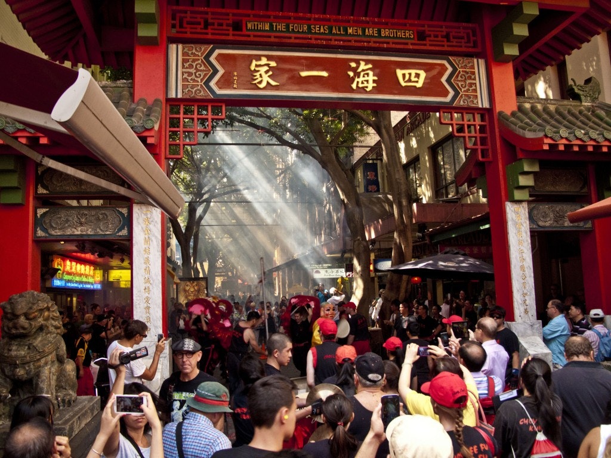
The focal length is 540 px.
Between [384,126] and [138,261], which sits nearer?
[138,261]

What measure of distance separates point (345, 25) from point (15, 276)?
6516 millimetres

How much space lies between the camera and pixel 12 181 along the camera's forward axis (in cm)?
754

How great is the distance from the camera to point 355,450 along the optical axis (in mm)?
3166

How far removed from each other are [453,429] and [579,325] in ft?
18.0

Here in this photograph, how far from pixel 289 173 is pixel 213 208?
54.1 feet

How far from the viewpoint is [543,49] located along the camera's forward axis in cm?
1027

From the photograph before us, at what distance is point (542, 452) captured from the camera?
11.7 ft

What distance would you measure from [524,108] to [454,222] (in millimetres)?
5681

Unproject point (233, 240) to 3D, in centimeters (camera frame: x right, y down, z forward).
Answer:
(-846, 129, 6322)

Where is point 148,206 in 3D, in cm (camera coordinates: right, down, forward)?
(-229, -33, 793)

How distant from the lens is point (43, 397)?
328 centimetres

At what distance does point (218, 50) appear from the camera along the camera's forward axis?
28.8 feet

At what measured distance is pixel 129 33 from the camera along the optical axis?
372 inches

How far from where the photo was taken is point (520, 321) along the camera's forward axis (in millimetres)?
8789

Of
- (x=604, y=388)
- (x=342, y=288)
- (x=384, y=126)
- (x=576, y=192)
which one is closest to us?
(x=604, y=388)

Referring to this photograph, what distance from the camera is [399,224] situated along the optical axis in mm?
14078

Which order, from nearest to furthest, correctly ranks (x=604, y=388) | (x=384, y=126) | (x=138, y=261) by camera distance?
(x=604, y=388)
(x=138, y=261)
(x=384, y=126)

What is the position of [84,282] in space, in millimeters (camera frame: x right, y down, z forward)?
(-7962, 1945, 19500)

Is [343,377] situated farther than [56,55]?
No

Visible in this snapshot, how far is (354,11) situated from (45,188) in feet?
19.3

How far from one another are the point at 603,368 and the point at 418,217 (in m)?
10.6

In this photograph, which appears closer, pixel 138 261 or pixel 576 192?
pixel 138 261
